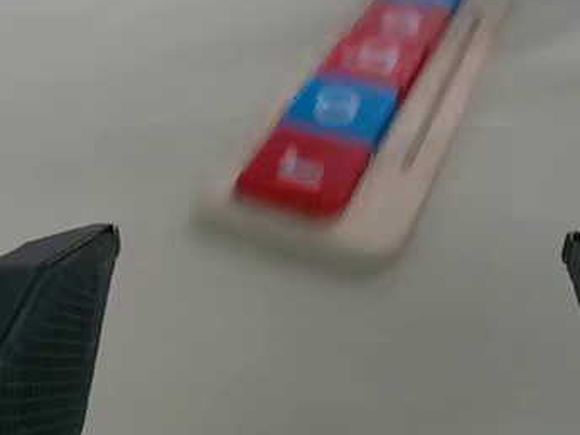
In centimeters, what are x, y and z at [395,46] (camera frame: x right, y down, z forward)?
(3.8, -6.1, 23.7)

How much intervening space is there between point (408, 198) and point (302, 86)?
0.071m

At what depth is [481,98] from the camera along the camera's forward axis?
22.5 centimetres

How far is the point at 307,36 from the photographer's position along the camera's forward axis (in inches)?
10.37

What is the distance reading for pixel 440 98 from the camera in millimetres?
221

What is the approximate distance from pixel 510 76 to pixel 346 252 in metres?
0.104

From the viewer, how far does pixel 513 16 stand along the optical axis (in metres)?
0.264

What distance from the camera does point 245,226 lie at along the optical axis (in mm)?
188

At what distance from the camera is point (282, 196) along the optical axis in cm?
18.8

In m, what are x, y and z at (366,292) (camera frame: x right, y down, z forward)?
(0.019, 0.019, 0.169)

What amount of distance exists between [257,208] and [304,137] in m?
0.029

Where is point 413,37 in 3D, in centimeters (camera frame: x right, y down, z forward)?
(4.5, -6.5, 24.0)

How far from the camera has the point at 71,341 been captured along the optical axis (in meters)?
0.082

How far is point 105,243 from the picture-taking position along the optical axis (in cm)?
9.5

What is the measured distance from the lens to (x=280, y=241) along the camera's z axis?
0.599 feet
